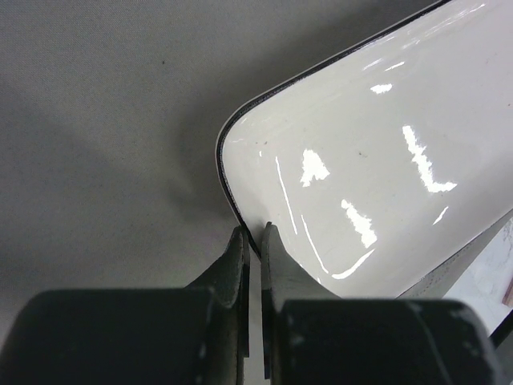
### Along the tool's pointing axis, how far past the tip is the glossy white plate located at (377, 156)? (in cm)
5.3

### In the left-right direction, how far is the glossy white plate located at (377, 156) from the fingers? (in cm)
right: 7.0

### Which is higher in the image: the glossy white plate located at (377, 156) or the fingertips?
the glossy white plate located at (377, 156)

